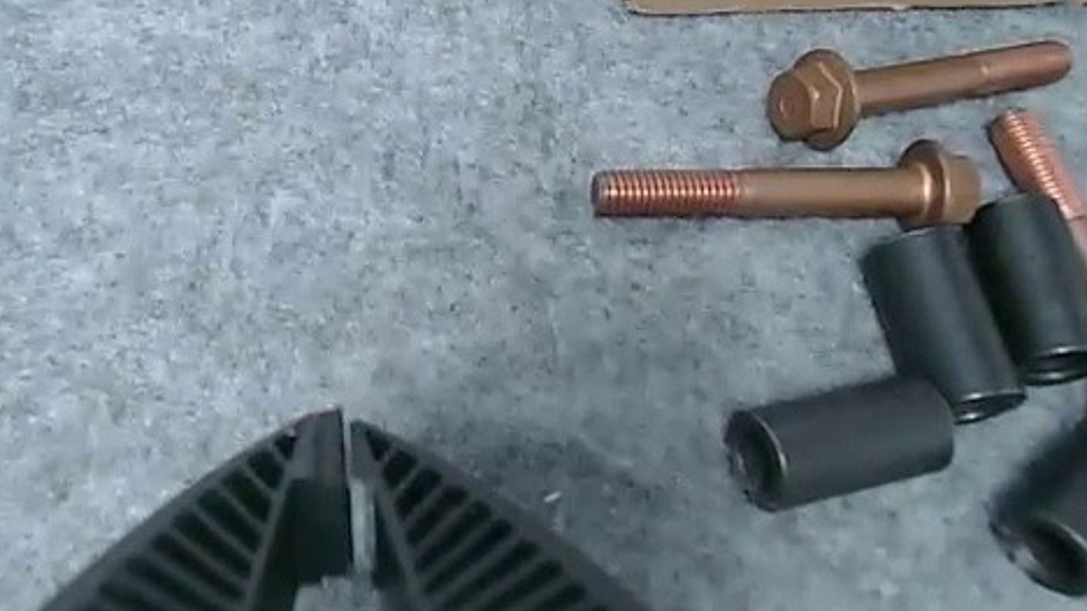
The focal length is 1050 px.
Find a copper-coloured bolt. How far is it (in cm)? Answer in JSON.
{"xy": [932, 189], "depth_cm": 20.9}
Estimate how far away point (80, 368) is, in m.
0.188
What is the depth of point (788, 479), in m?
0.174
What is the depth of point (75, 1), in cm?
22.8
